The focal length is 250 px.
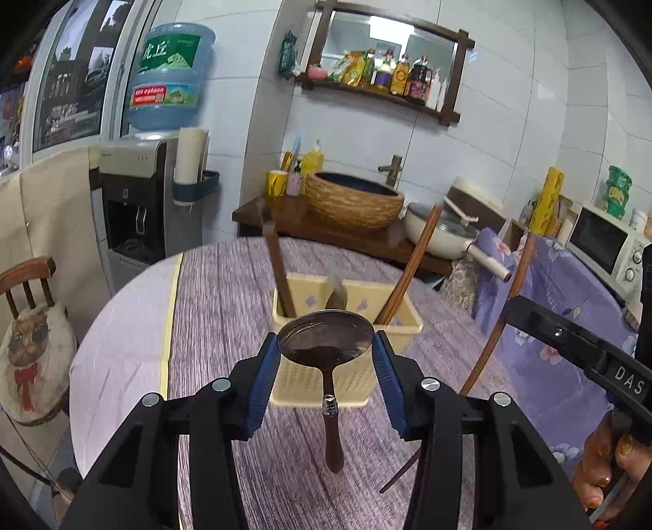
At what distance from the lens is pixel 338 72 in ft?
2.667

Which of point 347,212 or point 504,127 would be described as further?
point 504,127

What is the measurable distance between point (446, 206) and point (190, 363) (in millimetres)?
1115

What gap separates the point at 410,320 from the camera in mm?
246

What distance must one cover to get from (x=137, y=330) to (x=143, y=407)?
1.123ft

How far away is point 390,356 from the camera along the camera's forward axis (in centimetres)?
9.3

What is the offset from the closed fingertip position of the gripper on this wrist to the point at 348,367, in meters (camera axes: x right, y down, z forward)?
(0.022, 0.060, 0.111)

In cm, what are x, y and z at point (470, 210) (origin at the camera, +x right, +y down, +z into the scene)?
(58.4, -25.9, 87.8)

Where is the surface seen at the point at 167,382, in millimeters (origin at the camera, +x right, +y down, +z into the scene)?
(-207, 141, 253)

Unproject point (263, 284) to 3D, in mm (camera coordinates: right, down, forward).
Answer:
(-124, 21, 482)

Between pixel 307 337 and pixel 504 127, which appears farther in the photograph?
pixel 504 127

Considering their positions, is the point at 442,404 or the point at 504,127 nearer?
the point at 442,404

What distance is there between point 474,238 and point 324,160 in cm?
75.6

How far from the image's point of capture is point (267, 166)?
99.5 centimetres

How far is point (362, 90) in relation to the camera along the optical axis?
844mm

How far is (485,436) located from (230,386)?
8.6cm

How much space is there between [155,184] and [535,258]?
1471 millimetres

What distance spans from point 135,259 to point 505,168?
1701 mm

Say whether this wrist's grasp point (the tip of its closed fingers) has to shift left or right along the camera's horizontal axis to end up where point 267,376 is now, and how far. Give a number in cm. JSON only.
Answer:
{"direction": "left", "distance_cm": 2.3}

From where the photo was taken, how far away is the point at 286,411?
27.3cm

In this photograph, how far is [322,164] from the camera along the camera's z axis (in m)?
1.114

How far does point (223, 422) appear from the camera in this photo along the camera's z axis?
2.40 inches

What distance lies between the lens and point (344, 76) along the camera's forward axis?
0.825 metres

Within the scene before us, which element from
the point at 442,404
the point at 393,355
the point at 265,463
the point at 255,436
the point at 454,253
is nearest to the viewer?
the point at 442,404

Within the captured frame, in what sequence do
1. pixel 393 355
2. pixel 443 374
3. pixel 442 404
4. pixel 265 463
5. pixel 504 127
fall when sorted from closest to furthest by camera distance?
pixel 442 404, pixel 393 355, pixel 265 463, pixel 443 374, pixel 504 127

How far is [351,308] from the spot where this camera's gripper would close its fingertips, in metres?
0.156

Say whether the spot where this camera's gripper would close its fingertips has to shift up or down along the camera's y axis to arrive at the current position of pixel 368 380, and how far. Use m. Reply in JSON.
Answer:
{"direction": "down", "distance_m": 0.088}
